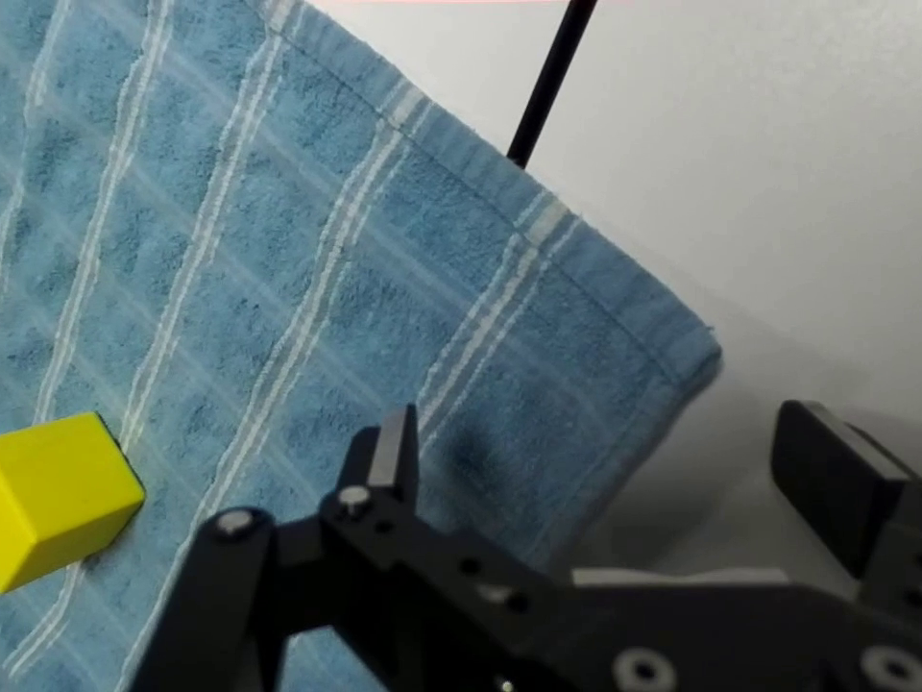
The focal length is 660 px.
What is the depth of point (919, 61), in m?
0.135
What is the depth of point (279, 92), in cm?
22.3
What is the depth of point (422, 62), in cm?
19.4
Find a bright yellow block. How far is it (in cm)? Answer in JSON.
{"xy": [44, 501], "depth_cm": 26.4}
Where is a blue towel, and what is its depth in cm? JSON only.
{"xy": [219, 251], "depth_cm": 24.9}
